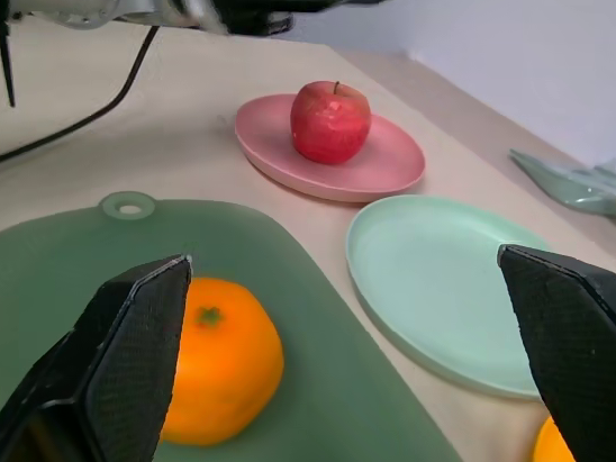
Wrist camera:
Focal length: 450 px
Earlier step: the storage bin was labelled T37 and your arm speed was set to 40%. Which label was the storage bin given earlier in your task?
The storage bin was labelled T37.

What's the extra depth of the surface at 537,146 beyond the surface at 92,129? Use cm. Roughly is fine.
By about 24 cm.

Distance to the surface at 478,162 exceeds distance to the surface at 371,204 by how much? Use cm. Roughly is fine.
Estimated 16 cm.

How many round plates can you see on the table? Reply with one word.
Two

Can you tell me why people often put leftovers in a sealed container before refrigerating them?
A sealed container keeps leftovers from drying out and stops smells from spreading in the fridge.

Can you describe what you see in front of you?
I see a pale tabletop with a red apple on a pink plate, an empty mint-green plate, and an orange fruit on a dark green board. My dark gripper fingers are at the left and right, and part of a yellow-orange object shows near the bottom right. A black cable and some blurry equipment are at the upper left.

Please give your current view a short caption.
A robot gripper reaches over an orange fruit on a green board, with an apple on a pink plate behind.

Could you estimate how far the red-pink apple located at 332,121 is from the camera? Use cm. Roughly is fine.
About 41 cm from the camera.

